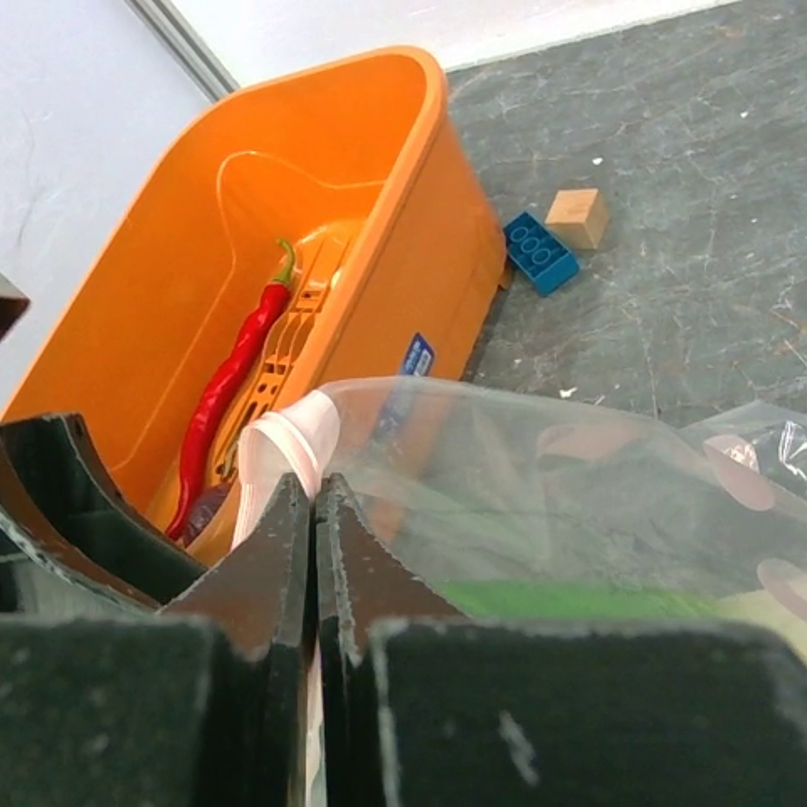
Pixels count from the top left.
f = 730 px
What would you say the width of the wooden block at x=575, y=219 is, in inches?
1.6 in.
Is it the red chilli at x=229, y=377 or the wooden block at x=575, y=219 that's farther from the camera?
The red chilli.
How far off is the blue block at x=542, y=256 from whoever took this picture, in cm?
50.1 cm.
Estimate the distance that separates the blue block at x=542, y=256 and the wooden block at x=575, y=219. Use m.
0.032 m.
